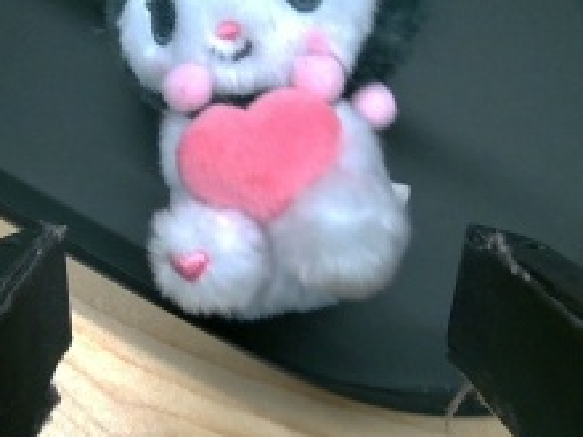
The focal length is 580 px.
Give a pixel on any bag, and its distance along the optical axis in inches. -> I can't find the bag in this picture.
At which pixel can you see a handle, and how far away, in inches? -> The camera can't see the handle from here.
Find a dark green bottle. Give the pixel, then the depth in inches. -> I can't spot any dark green bottle.
